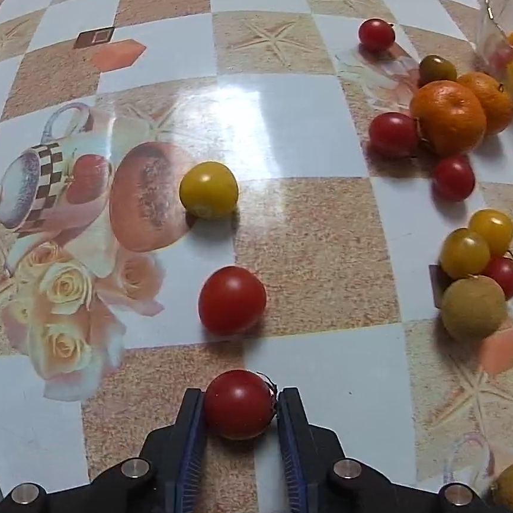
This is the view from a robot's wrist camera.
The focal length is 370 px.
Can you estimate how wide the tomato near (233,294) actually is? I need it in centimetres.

About 2.4 centimetres

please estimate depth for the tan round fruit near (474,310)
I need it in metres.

About 0.115 metres

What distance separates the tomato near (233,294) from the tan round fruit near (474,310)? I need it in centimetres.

About 8.8 centimetres

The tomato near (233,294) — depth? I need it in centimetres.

About 11.9 centimetres

